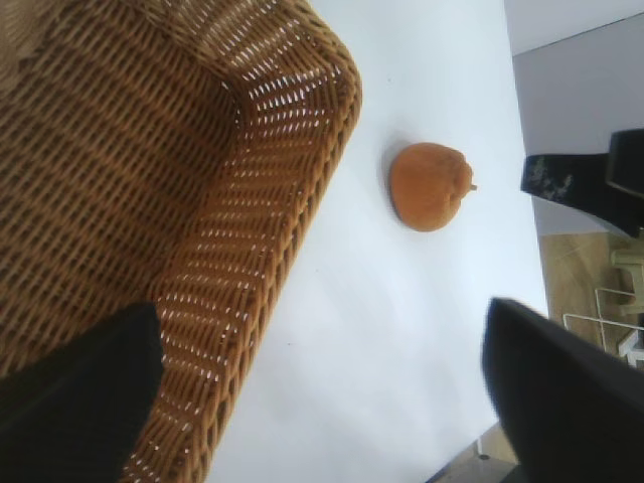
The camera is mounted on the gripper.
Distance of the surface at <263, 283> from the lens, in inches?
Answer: 10.7 inches.
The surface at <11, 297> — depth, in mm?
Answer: 266 millimeters.
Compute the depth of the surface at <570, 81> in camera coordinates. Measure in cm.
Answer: 198.2 centimeters.
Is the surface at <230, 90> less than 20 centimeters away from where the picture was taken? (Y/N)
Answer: N.
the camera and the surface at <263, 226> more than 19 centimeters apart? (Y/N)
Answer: Y.
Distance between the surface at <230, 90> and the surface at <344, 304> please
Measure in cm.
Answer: 21.4 centimeters.
